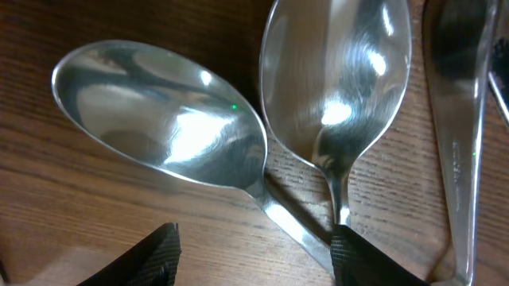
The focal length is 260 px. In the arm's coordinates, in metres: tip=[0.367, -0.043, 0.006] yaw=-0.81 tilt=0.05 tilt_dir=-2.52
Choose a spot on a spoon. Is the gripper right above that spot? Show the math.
Spoon: pixel (145, 100)
Where the gripper would land: (252, 207)
Gap right in the image ≈ -0.030 m
Gap up in the image ≈ 0.052 m
Image right, in the arm's axes = (cos(yaw), sin(yaw)) = (cos(-0.81), sin(-0.81)) = (0.689, -0.724)
Image up, in the arm's axes = (-sin(yaw), cos(yaw)) = (0.724, 0.689)
Move = gap right × image right + gap up × image up = -0.030 × (0.689, -0.724) + 0.052 × (0.724, 0.689) = (0.017, 0.058) m
Target = tip + move = (0.367, -0.043) + (0.017, 0.058) = (0.384, 0.015) m
Length of the move = √(0.017² + 0.058²) = 0.060 m
Lined up (within 0.02 m)? 0.060 ≥ 0.02, so no
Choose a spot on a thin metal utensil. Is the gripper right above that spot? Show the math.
Thin metal utensil: pixel (458, 22)
Where the gripper would land: (252, 207)
Gap right in the image ≈ 0.059 m
Gap up in the image ≈ 0.071 m
Image right, in the arm's axes = (cos(yaw), sin(yaw)) = (cos(-0.81), sin(-0.81)) = (0.689, -0.724)
Image up, in the arm's axes = (-sin(yaw), cos(yaw)) = (0.724, 0.689)
Move = gap right × image right + gap up × image up = 0.059 × (0.689, -0.724) + 0.071 × (0.724, 0.689) = (0.092, 0.006) m
Target = tip + move = (0.367, -0.043) + (0.092, 0.006) = (0.459, -0.037) m
Length of the move = √(0.092² + 0.006²) = 0.092 m
Lined up (within 0.02 m)? 0.092 ≥ 0.02, so no
